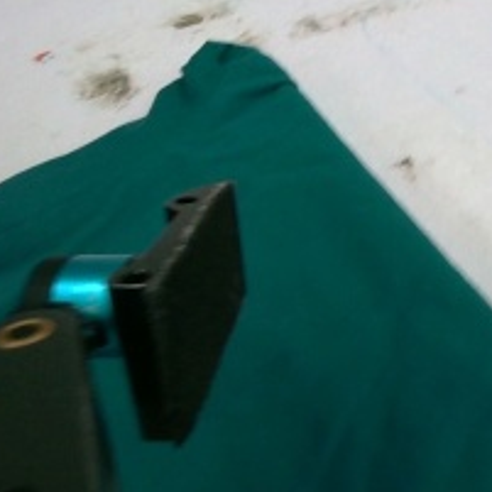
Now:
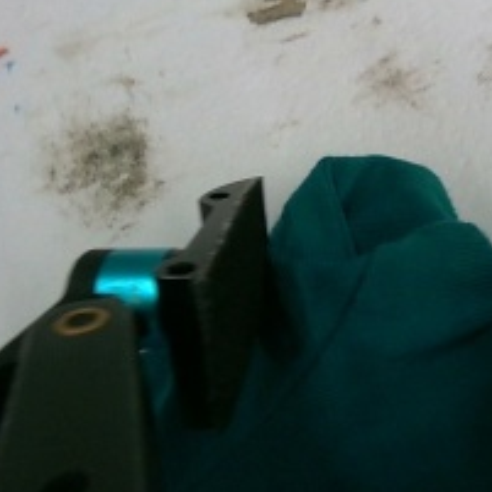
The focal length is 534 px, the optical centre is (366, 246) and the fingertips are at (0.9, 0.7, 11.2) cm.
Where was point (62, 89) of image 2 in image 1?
[81, 63]
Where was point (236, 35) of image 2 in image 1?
[169, 34]
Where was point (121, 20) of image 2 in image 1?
[108, 34]
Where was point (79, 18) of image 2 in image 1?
[86, 35]
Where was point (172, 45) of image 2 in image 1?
[136, 41]
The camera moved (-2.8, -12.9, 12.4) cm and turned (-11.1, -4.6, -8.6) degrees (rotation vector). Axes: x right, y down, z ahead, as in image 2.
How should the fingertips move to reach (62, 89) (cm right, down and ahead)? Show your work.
Same point in image 1: (81, 63)
Lens distortion: small
Without the rotation = (81, 63) rotated by (11.1, 4.6, 8.6) degrees = (149, -94)
Shift in y = -94 - 89 = -183 px
Pixels from centre = -94 - 246 = -340 px
Depth = (focal length * move down - pixels from centre * move ahead) / shift = (534 * (-12.9) - (-340) * 12.4) / (-183) = (-6888.6 - (-4216)) / (-183) = -2672.6 / (-183) = 14.6 cm
Right of the camera = (x - centre x) * depth / focal length = (62 - 366) * 14.6 / 534 = -8.3 cm
Down from the camera = (y - centre y) * depth / focal length = (89 - 246) * 14.6 / 534 = -4.3 cm
Offset = (right, down, depth) - fingertips = (-8.3, -4.3, 14.6) - (0.9, 0.7, 11.2) = (-9.2, -5.0, 3.4) cm
Would closing now pinch that exact spot? no
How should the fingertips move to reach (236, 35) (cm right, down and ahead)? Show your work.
Same point in image 1: (169, 34)
Lens distortion: small
Without the rotation = (169, 34) rotated by (11.1, 4.6, 8.6) degrees = (242, -117)
Shift in y = -117 - 35 = -152 px
Pixels from centre = -117 - 246 = -363 px
Depth = (focal length * move down - pixels from centre * move ahead) / shift = (534 * (-12.9) - (-363) * 12.4) / (-152) = (-6888.6 - (-4501.2)) / (-152) = -2387.4 / (-152) = 15.7 cm
Right of the camera = (x - centre x) * depth / focal length = (236 - 366) * 15.7 / 534 = -3.8 cm
Down from the camera = (y - centre y) * depth / focal length = (35 - 246) * 15.7 / 534 = -6.2 cm
Offset = (right, down, depth) - fingertips = (-3.8, -6.2, 15.7) - (0.9, 0.7, 11.2) = (-4.7, -6.9, 4.5) cm
Would closing now pinch that exact spot? no
